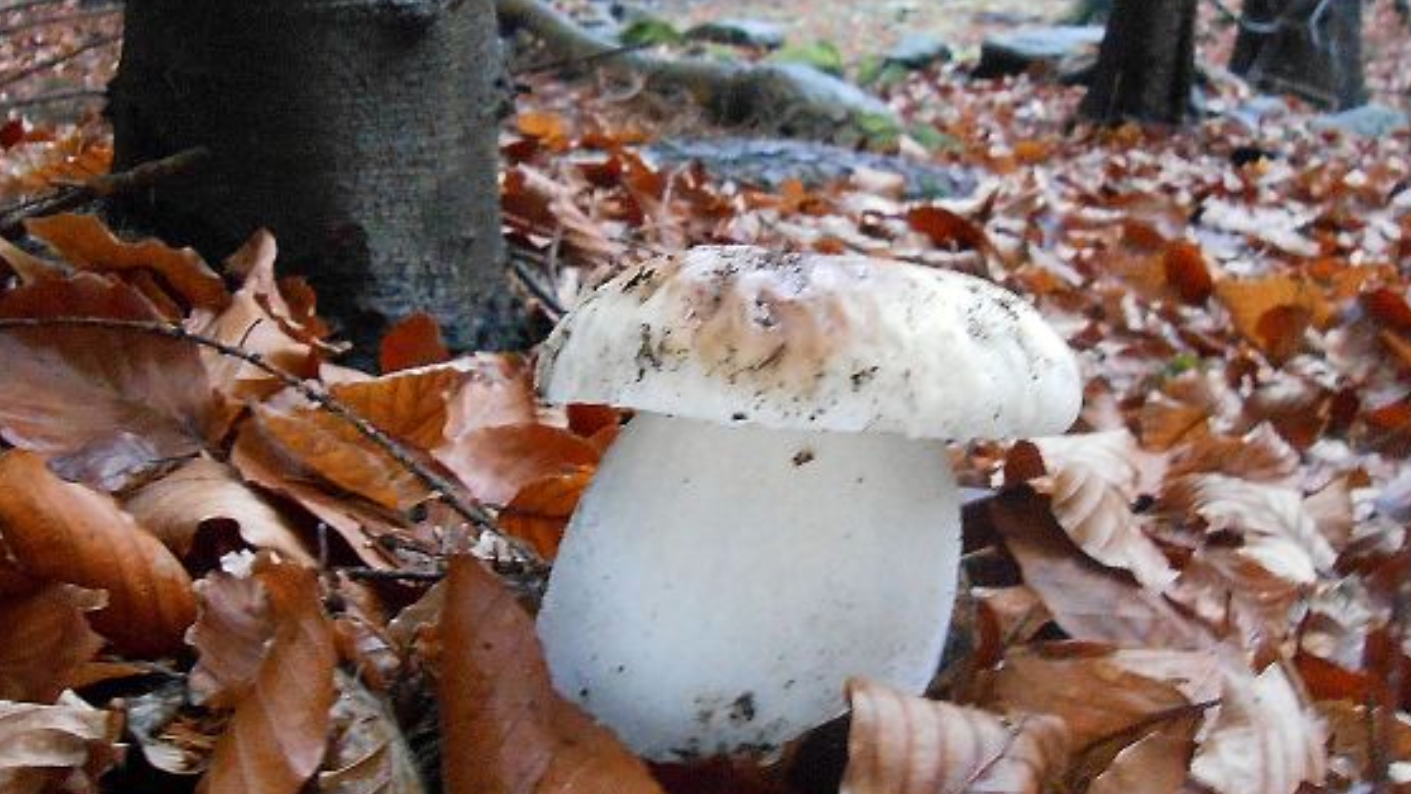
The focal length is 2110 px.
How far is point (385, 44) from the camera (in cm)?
60.5
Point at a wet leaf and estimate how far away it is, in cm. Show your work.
Location: (941, 792)
Edges: (840, 787), (1040, 792)
Size in pixels = sqrt((1040 - 840)**2 + (792 - 787)**2) = 200 px
Real size ~ 3.7 cm
Distance = focal length * real size / size in pixels = 2110 * 3.7 / 200 = 39.0 cm
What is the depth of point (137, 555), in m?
0.431
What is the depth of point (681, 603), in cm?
42.5
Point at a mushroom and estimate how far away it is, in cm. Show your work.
Location: (777, 481)
Edges: (600, 719), (934, 269)
Size in pixels = sqrt((934 - 600)**2 + (719 - 269)**2) = 560 px
Real size ~ 11.3 cm
Distance = focal length * real size / size in pixels = 2110 * 11.3 / 560 = 42.6 cm
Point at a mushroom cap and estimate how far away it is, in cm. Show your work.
Location: (812, 347)
Edges: (555, 332), (1075, 367)
Size in pixels = sqrt((1075 - 555)**2 + (367 - 332)**2) = 521 px
Real size ~ 9.7 cm
Distance = focal length * real size / size in pixels = 2110 * 9.7 / 521 = 39.3 cm
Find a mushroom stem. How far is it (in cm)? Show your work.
Location: (747, 580)
Edges: (544, 641), (954, 519)
Size in pixels = sqrt((954 - 544)**2 + (641 - 519)**2) = 428 px
Real size ~ 8.6 cm
Distance = focal length * real size / size in pixels = 2110 * 8.6 / 428 = 42.4 cm
